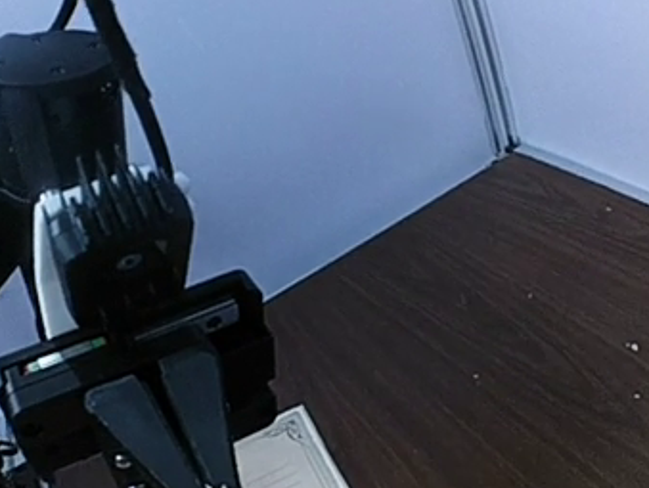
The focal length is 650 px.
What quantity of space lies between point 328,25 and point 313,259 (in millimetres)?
296

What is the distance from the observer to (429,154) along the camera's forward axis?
34.24 inches

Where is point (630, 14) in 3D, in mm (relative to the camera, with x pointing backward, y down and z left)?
(-582, -232, -312)

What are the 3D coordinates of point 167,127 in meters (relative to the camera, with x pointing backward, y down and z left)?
(-0.694, -0.127, 0.173)

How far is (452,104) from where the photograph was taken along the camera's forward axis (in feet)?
2.820

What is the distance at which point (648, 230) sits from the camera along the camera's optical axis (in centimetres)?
62.6

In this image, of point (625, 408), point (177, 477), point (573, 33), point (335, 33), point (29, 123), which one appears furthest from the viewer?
point (335, 33)

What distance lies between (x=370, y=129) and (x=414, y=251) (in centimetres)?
17.7

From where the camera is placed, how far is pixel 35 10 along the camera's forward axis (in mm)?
583

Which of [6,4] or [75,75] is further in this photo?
[6,4]

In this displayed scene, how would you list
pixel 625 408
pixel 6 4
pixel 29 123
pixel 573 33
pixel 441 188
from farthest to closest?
pixel 441 188
pixel 573 33
pixel 6 4
pixel 625 408
pixel 29 123

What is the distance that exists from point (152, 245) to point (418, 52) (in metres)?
0.710

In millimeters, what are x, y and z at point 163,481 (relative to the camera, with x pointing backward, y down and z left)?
(-183, 71, 48)

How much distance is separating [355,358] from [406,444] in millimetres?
127

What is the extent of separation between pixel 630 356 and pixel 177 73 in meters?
0.534

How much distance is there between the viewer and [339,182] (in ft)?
2.698

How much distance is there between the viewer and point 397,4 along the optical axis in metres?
0.767

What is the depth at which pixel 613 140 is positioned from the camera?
2.312ft

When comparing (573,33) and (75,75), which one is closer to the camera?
(75,75)

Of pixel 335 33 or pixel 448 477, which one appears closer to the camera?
pixel 448 477

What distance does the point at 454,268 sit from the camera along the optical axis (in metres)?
0.689

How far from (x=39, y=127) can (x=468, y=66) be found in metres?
0.727

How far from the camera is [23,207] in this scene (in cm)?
26.7
